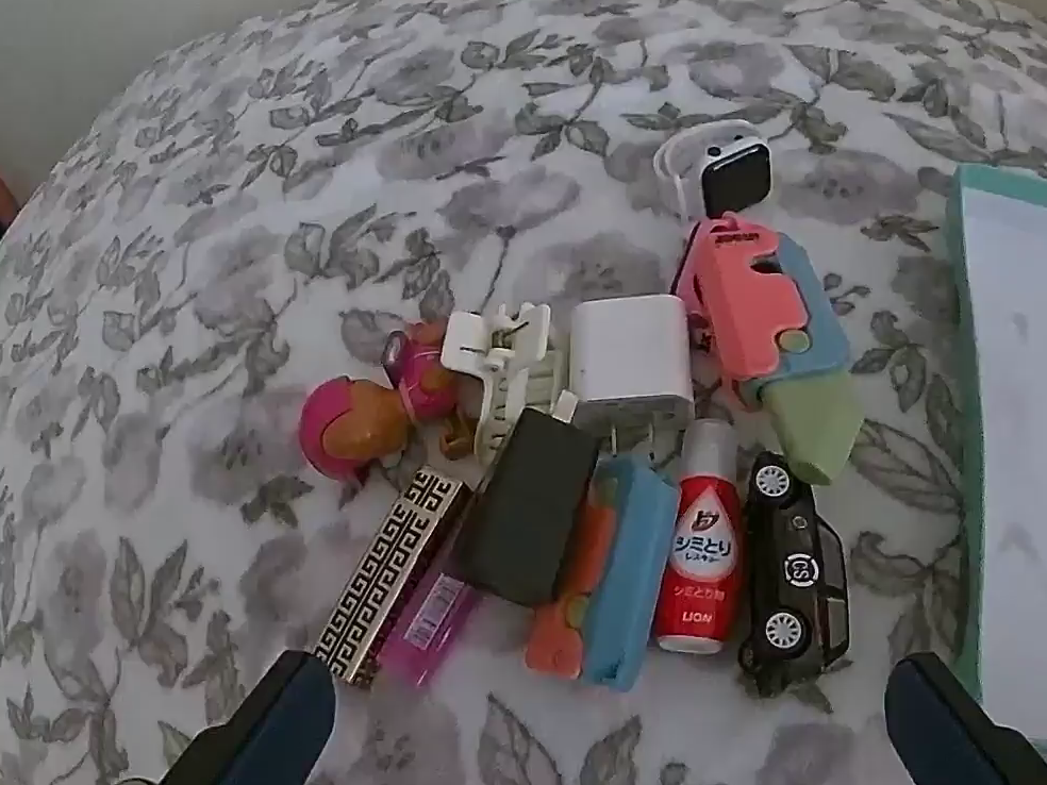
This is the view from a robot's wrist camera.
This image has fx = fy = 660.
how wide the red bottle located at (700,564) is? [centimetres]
2.0
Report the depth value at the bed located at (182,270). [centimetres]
31.5
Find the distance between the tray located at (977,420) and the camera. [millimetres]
185
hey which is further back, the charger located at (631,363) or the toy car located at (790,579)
charger
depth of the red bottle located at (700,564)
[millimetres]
187
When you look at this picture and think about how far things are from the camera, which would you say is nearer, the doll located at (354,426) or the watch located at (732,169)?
doll
